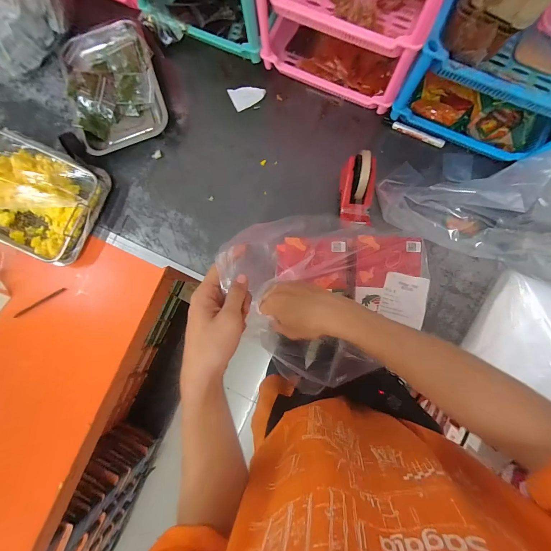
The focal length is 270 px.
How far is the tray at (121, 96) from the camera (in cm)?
64.8
